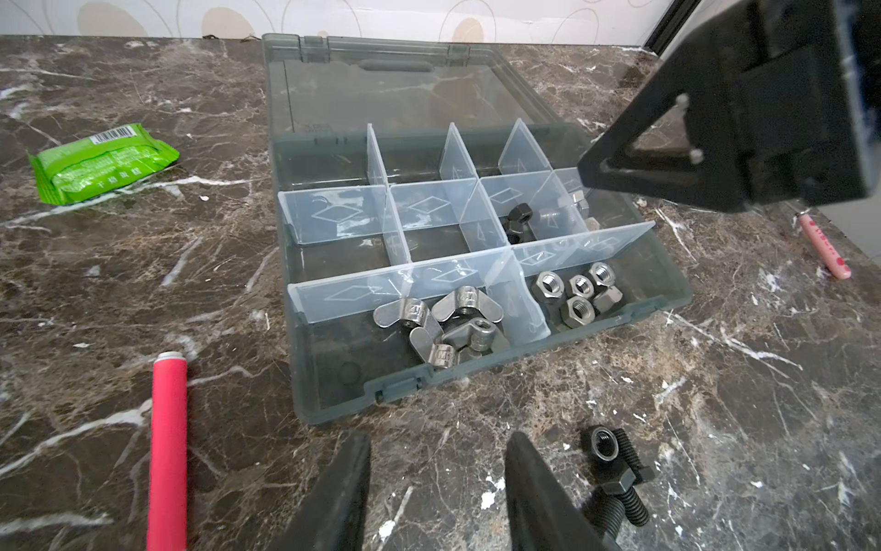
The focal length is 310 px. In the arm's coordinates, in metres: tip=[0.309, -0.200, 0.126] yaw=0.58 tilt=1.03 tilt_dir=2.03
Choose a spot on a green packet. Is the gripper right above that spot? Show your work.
Green packet: at (80, 169)
Where the gripper would land: (395, 466)
Error right in the picture ≈ -0.240 m
Error up in the picture ≈ 0.173 m
Picture right, in the arm's axes = (cos(yaw), sin(yaw)) = (cos(0.58), sin(0.58)) = (0.836, 0.548)
Picture up, in the arm's axes = (-sin(yaw), cos(yaw)) = (-0.548, 0.836)
Move = error right × picture right + error up × picture up = -0.240 × (0.836, 0.548) + 0.173 × (-0.548, 0.836) = (-0.295, 0.013) m
New position = tip + move = (0.309, -0.200) + (-0.295, 0.013) = (0.014, -0.187) m
Distance to move = √((-0.295)² + 0.013²) = 0.295 m
Lined up (within 0.02 m)? 0.295 ≥ 0.02, so no
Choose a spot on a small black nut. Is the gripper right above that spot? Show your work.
Small black nut: at (521, 213)
Where the gripper would land: (395, 466)
Error right in the picture ≈ 0.101 m
Error up in the picture ≈ 0.189 m
Picture right, in the arm's axes = (cos(yaw), sin(yaw)) = (cos(0.58), sin(0.58)) = (0.836, 0.548)
Picture up, in the arm's axes = (-sin(yaw), cos(yaw)) = (-0.548, 0.836)
Move = error right × picture right + error up × picture up = 0.101 × (0.836, 0.548) + 0.189 × (-0.548, 0.836) = (-0.019, 0.213) m
New position = tip + move = (0.309, -0.200) + (-0.019, 0.213) = (0.290, 0.013) m
Distance to move = √((-0.019)² + 0.213²) = 0.214 m
Lined up (within 0.02 m)? 0.214 ≥ 0.02, so no
